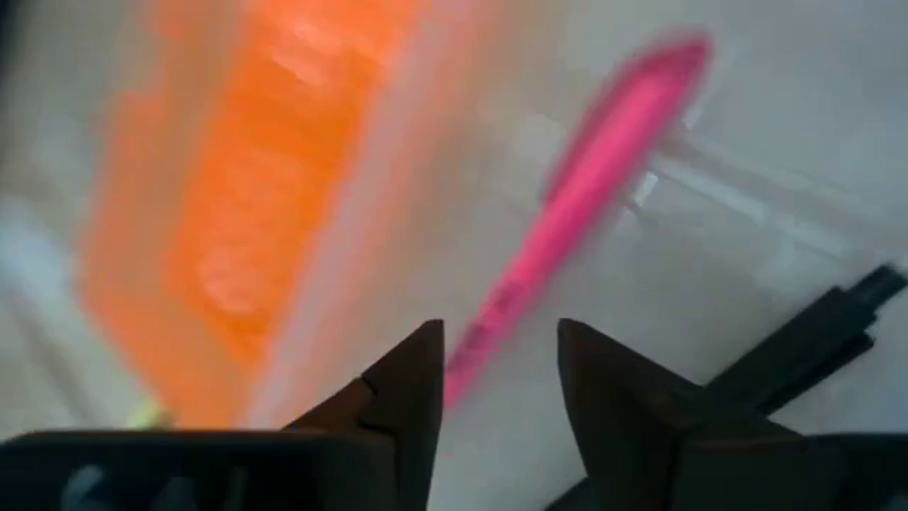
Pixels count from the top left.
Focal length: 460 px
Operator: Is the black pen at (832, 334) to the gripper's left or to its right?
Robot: right
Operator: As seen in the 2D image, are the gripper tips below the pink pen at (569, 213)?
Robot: yes
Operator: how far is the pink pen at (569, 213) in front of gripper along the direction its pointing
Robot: 2.8 cm
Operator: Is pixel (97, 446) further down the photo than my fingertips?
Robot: yes
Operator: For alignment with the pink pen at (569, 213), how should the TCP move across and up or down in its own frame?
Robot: right by 2.0 cm, up by 2.2 cm
